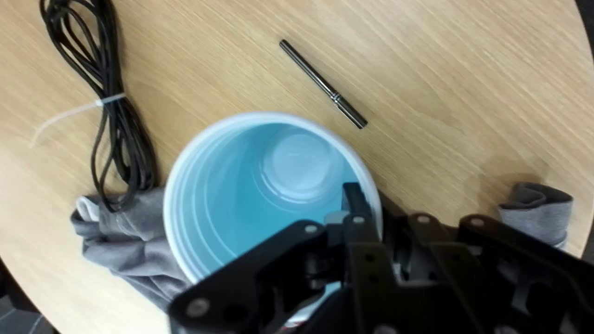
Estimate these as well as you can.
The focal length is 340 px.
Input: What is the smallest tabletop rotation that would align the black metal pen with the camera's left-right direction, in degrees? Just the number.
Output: 43
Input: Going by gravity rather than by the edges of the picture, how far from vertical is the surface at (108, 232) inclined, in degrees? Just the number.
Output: 68
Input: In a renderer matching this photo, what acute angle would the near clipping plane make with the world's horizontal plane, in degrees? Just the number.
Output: 23
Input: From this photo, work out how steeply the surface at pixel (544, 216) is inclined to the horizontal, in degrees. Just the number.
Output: 9
